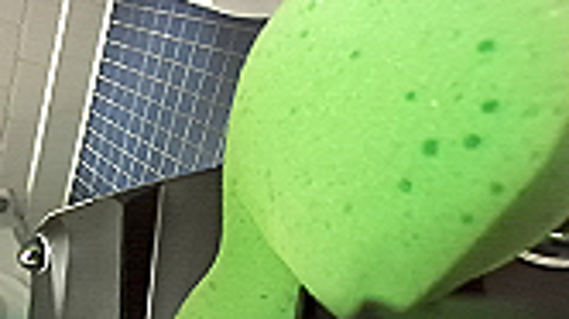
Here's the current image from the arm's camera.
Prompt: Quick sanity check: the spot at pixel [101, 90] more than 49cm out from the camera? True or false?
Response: true

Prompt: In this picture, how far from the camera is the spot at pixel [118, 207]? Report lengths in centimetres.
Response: about 34cm

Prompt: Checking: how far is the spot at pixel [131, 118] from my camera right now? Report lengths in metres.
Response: about 0.75m

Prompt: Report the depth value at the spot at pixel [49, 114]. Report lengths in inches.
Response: about 31in

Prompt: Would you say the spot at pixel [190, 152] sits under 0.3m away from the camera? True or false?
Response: false

